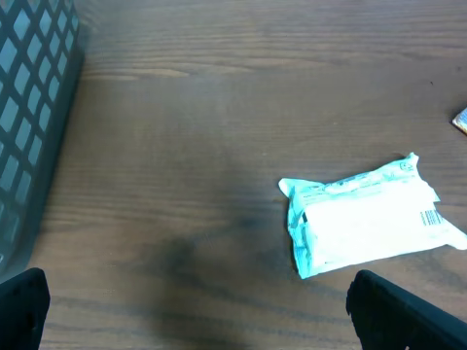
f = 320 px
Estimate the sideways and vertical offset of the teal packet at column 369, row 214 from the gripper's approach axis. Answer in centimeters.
Aligning the claw with the teal packet at column 369, row 214 in the gripper's own frame takes 13.1 centimetres to the right and 6.0 centimetres down.
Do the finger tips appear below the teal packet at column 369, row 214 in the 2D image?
Yes.
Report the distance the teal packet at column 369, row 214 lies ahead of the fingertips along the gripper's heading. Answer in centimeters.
It's 13.1 centimetres.
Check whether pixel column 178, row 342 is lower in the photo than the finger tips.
Yes.
